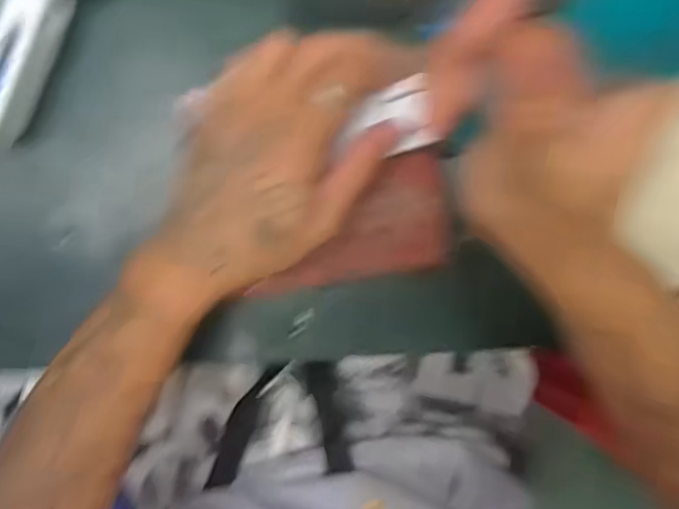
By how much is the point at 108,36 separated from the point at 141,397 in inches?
9.38

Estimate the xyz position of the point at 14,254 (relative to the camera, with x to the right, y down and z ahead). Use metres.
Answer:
(-0.243, 0.001, 0.383)

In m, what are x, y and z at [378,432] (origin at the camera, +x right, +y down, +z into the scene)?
(0.030, 0.157, 0.518)

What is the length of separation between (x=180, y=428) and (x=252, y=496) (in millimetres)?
119

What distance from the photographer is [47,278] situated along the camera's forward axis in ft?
1.374

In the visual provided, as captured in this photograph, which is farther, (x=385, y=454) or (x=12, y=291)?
(x=385, y=454)

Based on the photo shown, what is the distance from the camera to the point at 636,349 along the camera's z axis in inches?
10.74

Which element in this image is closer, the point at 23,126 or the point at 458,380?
the point at 23,126

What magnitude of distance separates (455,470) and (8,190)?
0.417 metres

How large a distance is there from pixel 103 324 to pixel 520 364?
402mm

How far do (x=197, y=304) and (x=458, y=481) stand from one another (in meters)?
0.311

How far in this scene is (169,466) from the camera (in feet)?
1.726

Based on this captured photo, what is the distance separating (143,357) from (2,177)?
0.552 ft

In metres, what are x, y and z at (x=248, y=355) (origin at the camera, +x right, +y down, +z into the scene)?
(-0.069, 0.073, 0.406)

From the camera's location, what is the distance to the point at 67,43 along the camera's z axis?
1.099 feet

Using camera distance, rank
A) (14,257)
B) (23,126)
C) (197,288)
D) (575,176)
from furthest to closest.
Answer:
(14,257), (23,126), (197,288), (575,176)

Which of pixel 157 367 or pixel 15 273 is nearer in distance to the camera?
pixel 157 367

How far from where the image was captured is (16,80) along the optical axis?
1.018 feet

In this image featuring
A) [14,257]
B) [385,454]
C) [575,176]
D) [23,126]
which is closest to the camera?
[575,176]

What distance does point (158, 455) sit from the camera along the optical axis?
541 mm

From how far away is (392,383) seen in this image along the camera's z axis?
55.4 cm

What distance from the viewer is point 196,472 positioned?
50.7 centimetres

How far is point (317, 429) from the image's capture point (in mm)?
513
